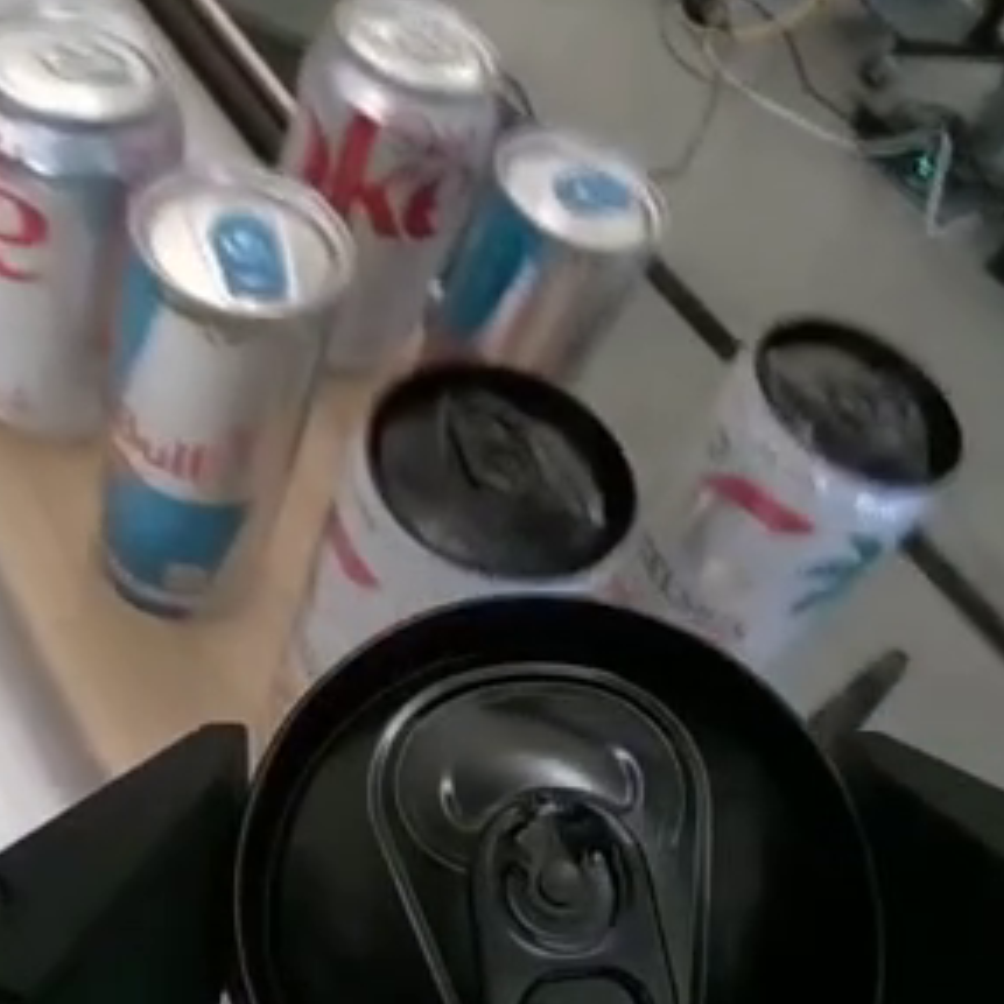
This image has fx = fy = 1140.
> Taking error as where the robot ended minus where it should be, in image x increasing rightward: if it should be at the white can located at x=816, y=474 but ended at the blue-tabbed can located at x=239, y=260, is the error negative or positive?
A) negative
B) positive
A
> If the blue-tabbed can located at x=239, y=260 were packed so it is in the same image column as the white can located at x=816, y=474, would that mean pushing it left?
A) yes
B) no
B
